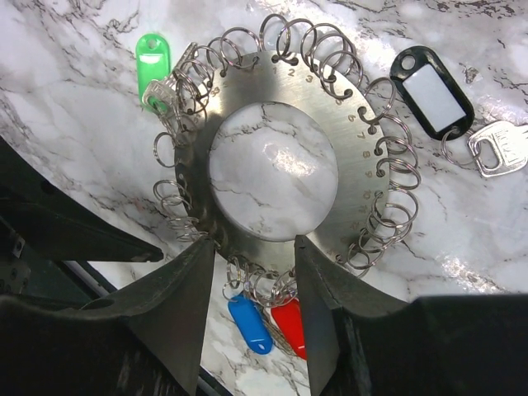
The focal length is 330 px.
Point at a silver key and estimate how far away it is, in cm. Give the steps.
Pixel: (506, 138)
Endpoints: (493, 123), (510, 172)
Size in pixels = √((510 − 493)² + (172 − 123)²) = 52 px
Actual size ≈ 2.4 cm
Depth = focal length × actual size / size in pixels = 330 × 2.4 / 52 = 15.2 cm
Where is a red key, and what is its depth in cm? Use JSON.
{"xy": [286, 315], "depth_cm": 21.5}
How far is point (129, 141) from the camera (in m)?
0.242
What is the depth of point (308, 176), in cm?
19.1
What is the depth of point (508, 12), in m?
0.136
